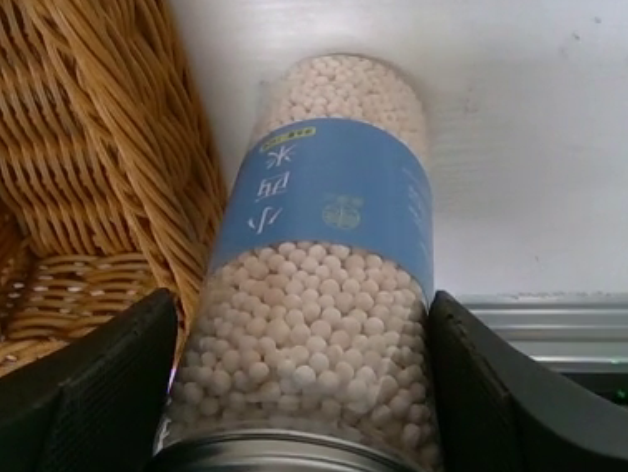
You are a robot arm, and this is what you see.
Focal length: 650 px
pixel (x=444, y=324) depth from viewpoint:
12.7 cm
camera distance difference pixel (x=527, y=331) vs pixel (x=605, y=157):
6.1 cm
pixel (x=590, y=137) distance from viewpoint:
21.5 cm
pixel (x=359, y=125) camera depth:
16.8 cm
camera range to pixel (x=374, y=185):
15.2 cm
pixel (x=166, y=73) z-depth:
19.7 cm
